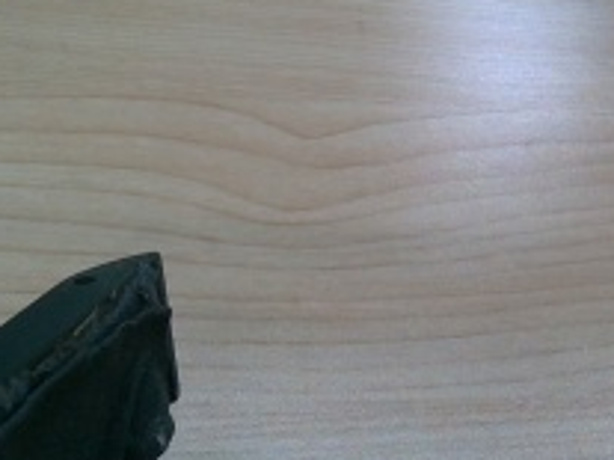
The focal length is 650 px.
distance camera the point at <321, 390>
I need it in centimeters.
12
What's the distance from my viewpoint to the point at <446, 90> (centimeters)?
18
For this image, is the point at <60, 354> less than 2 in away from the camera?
no
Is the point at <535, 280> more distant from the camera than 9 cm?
yes
